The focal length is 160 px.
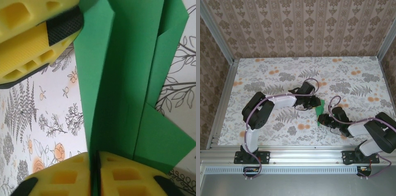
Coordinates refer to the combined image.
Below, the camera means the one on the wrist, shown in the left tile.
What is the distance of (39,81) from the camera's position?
178 millimetres

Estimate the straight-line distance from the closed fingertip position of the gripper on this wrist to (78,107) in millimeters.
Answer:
44

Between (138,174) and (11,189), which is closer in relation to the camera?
(138,174)

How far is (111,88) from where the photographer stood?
92mm

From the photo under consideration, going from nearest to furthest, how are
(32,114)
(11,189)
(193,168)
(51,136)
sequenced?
1. (193,168)
2. (51,136)
3. (32,114)
4. (11,189)

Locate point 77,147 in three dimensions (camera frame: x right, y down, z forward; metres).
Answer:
(-0.016, 0.038, 0.123)

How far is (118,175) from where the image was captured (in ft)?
0.232

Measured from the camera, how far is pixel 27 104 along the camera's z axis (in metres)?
0.205

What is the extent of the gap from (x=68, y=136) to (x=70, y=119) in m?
0.015

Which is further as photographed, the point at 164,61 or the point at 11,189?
the point at 11,189

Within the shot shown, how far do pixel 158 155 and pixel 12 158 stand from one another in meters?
0.254

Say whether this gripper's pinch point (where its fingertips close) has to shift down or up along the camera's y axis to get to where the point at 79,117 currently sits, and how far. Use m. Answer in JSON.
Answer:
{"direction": "up", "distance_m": 0.021}

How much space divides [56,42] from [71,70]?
45 mm

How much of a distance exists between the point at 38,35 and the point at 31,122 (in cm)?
13.6

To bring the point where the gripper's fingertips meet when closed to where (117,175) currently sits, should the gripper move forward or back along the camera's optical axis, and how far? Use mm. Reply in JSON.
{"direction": "back", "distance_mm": 24}

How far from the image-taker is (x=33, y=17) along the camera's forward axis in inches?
2.35

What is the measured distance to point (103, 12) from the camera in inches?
3.12

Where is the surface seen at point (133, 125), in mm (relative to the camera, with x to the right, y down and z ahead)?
(19, 15, 85)

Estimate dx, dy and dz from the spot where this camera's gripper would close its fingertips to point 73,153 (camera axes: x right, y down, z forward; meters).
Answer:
(-0.018, 0.009, 0.034)

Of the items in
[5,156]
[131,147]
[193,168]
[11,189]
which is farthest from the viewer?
[5,156]

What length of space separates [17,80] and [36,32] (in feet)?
0.120

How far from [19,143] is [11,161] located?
58 mm

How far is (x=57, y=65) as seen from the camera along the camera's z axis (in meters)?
0.149

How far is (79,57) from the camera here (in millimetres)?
97

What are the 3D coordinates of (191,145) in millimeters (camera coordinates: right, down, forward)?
(38, 20, 66)

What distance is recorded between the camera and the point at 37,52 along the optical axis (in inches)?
3.41

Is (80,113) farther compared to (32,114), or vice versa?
(32,114)
